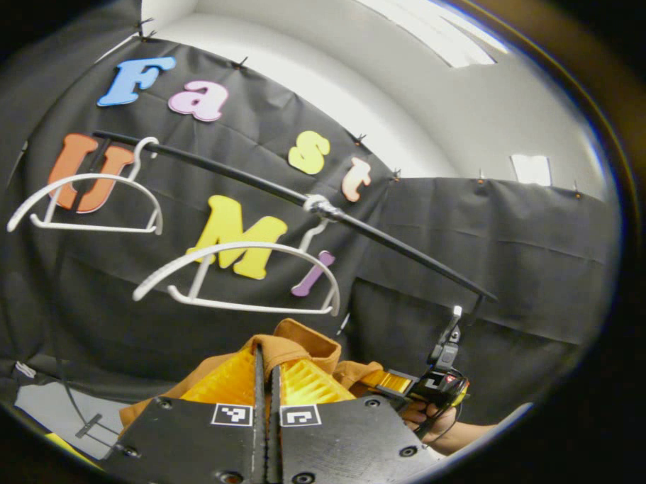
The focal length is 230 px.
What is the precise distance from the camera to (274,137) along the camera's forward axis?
0.804 metres

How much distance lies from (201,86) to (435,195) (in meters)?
1.208

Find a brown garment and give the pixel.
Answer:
(307,344)

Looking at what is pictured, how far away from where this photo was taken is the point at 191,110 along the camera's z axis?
58.2 centimetres

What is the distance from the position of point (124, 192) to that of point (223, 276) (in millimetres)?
479

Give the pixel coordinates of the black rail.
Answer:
(385, 237)

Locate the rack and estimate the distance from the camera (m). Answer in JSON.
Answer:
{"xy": [228, 170], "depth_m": 0.275}

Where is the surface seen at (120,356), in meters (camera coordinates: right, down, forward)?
(-0.745, 0.526, 0.498)

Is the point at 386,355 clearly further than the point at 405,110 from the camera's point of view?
No

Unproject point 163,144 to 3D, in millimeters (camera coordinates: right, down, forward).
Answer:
(-512, -389, 557)

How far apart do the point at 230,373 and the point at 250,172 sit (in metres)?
0.806

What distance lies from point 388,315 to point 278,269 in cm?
61.2

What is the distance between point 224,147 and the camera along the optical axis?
0.695 m

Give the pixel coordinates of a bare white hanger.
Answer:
(235, 276)

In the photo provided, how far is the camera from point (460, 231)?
3.055 feet

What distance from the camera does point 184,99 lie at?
55.6 centimetres

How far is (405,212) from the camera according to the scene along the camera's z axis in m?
1.149

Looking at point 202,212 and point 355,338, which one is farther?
point 355,338

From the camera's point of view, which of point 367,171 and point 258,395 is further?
point 367,171

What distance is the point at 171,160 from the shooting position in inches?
22.92

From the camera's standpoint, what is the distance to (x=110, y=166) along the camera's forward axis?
434mm
